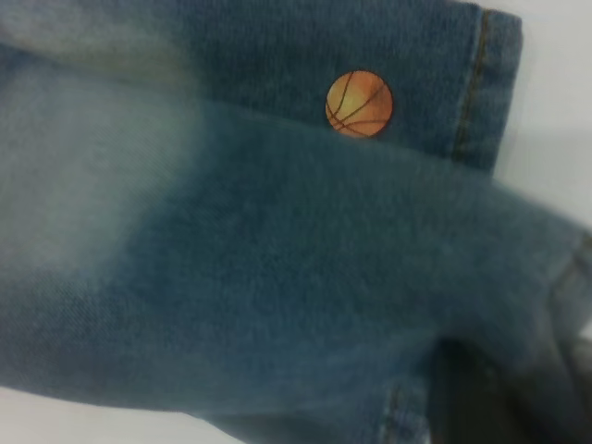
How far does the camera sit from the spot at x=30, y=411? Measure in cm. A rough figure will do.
The spot at x=30, y=411 has a depth from the camera of 29cm.
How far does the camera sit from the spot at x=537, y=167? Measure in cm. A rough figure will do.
The spot at x=537, y=167 has a depth from the camera of 25cm.
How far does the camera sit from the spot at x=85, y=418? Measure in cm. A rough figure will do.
The spot at x=85, y=418 has a depth from the camera of 28cm.
